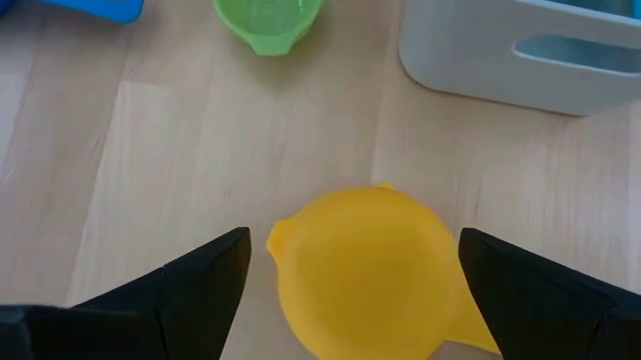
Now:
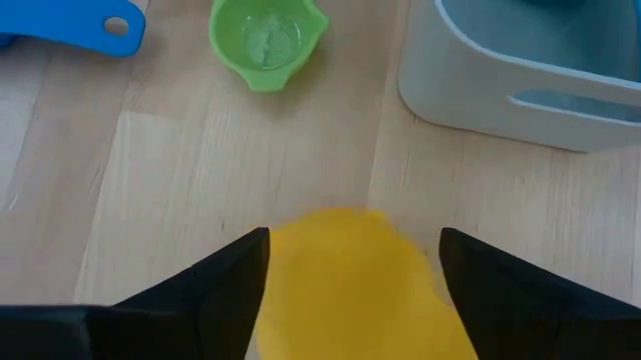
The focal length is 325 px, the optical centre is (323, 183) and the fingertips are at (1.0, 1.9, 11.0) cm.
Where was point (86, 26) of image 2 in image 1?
out of view
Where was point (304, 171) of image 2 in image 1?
[308, 144]
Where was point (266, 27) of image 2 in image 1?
out of view
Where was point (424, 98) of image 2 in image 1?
[425, 58]
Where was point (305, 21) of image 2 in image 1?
out of view
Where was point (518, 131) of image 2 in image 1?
[517, 95]
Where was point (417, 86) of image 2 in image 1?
[419, 45]
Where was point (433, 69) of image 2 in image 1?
[437, 24]
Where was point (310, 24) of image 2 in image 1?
out of view
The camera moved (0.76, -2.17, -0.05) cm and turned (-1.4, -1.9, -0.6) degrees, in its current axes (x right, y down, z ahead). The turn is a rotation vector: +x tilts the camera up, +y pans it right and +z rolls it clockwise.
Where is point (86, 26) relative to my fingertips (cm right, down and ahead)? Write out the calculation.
Match in image 1: out of view, so can't triangulate
Depth ~ 15.7 cm
Right of the camera ~ -11.6 cm
Down from the camera ~ -7.7 cm
From the fingertips = (right, down, depth) - fingertips = (-11.6, -7.7, 15.7) - (1.0, 1.9, 11.0) = (-12.6, -9.6, 4.7) cm
Would the fingertips close on that exact spot? no
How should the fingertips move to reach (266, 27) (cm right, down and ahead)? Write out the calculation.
Match in image 1: out of view, so can't triangulate
Depth ~ 17.4 cm
Right of the camera = (x - centre x) * depth / focal length = (266 - 323) * 17.4 / 325 = -3.1 cm
Down from the camera = (y - centre y) * depth / focal length = (27 - 183) * 17.4 / 325 = -8.4 cm
From the fingertips = (right, down, depth) - fingertips = (-3.1, -8.4, 17.4) - (1.0, 1.9, 11.0) = (-4.1, -10.3, 6.4) cm
Would the fingertips close on that exact spot? no
